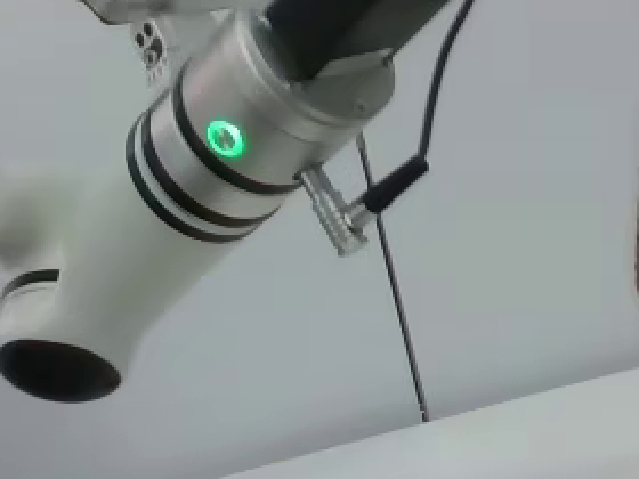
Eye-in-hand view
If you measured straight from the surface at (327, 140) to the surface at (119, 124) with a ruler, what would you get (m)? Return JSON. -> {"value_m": 0.341}
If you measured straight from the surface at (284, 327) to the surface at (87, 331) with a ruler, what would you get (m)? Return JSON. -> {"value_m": 0.284}
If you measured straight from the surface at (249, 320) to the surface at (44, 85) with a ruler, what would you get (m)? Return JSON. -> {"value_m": 0.178}
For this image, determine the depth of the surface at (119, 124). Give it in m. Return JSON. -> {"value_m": 0.781}
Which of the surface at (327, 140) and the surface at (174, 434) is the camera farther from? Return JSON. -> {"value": "surface at (174, 434)"}
